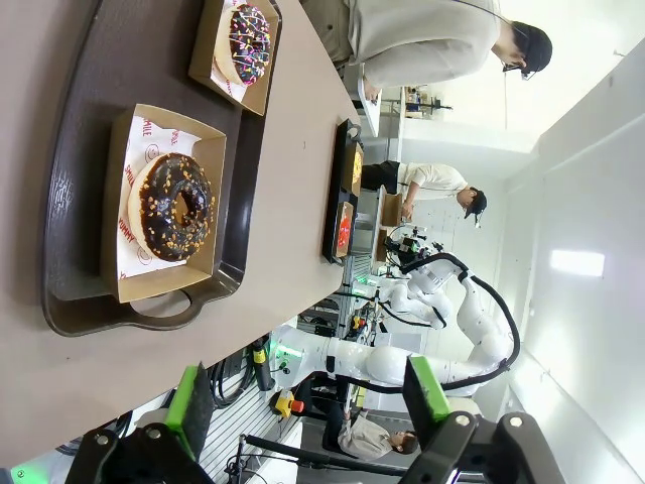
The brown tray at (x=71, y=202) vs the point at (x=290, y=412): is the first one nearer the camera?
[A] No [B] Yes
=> [B]
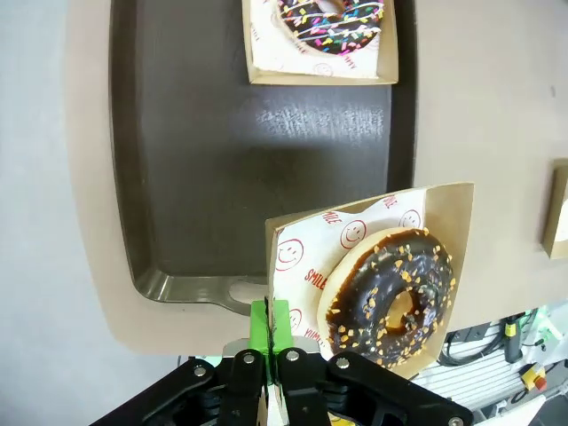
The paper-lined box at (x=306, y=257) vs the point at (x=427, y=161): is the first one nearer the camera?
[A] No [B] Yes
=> [B]
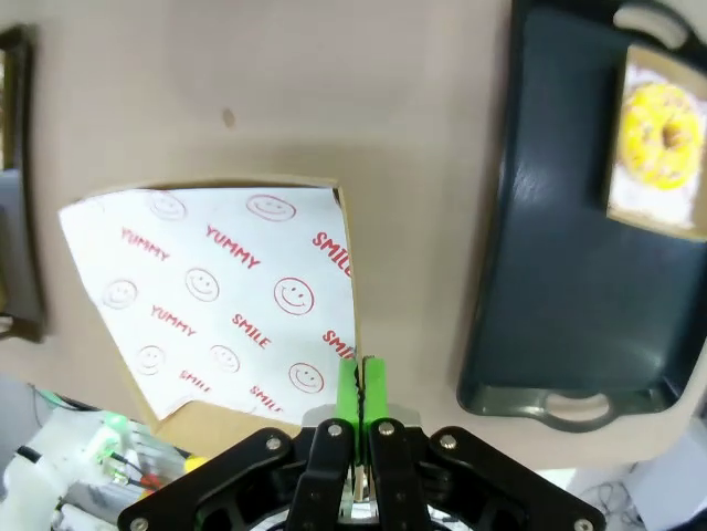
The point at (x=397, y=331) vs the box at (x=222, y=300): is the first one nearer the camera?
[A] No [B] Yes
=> [A]
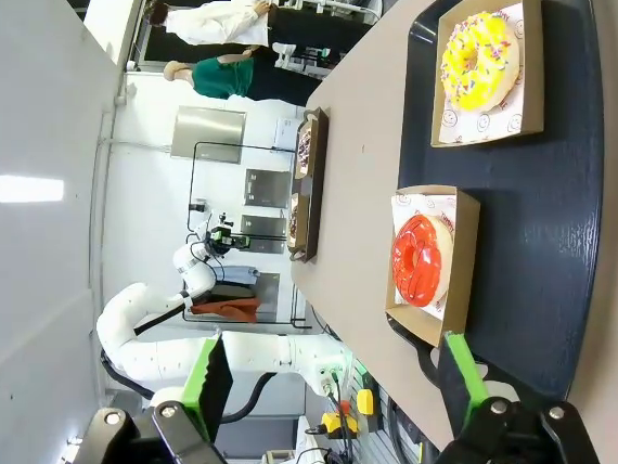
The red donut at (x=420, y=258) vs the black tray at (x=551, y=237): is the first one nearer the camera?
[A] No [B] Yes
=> [A]
